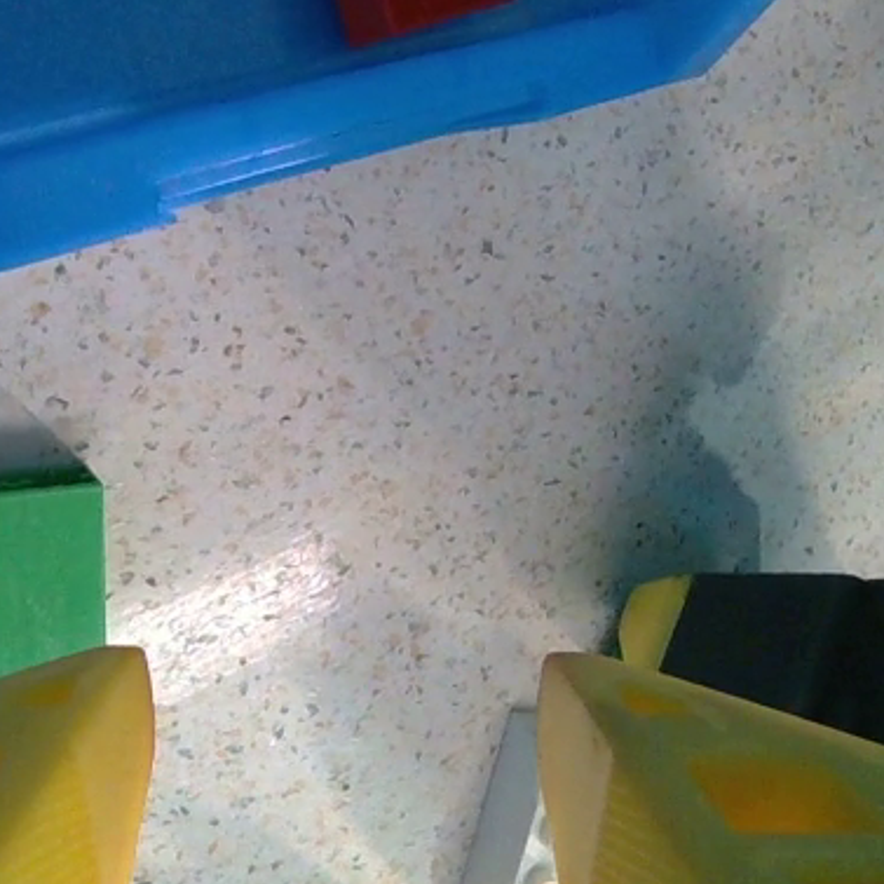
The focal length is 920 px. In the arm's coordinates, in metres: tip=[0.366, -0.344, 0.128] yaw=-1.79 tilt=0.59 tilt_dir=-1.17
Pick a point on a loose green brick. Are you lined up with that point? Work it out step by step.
Loose green brick: pixel (19, 580)
Going straight down, the gripper lands at: (100, 474)
Gap right in the image ≈ -0.016 m
Gap up in the image ≈ -0.018 m
Image right, in the arm's axes = (cos(yaw), sin(yaw)) = (cos(-1.79), sin(-1.79)) = (-0.217, -0.976)
Image up, in the arm's axes = (-sin(yaw), cos(yaw)) = (0.976, -0.217)
Move = gap right × image right + gap up × image up = -0.016 × (-0.217, -0.976) + (-0.018) × (0.976, -0.217) = (-0.014, 0.020) m
Goal = tip + move = (0.366, -0.344) + (-0.014, 0.020) = (0.352, -0.324) m
Length of the move = √((-0.014)² + 0.020²) = 0.024 m
Lined up (within 0.02 m)? 0.024 ≥ 0.02, so no
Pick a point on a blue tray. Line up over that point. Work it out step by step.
Blue tray: pixel (287, 120)
Going straight down, the gripper lands at: (100, 474)
Gap right in the image ≈ 0.020 m
Gap up in the image ≈ 0.065 m
Image right, in the arm's axes = (cos(yaw), sin(yaw)) = (cos(-1.79), sin(-1.79)) = (-0.217, -0.976)
Image up, in the arm's axes = (-sin(yaw), cos(yaw)) = (0.976, -0.217)
Move = gap right × image right + gap up × image up = 0.020 × (-0.217, -0.976) + 0.065 × (0.976, -0.217) = (0.059, -0.034) m
Goal = tip + move = (0.366, -0.344) + (0.059, -0.034) = (0.425, -0.378) m
Length of the move = √(0.059² + (-0.034)²) = 0.068 m
Already lined up (within 0.02 m)? 0.068 ≥ 0.02, so no
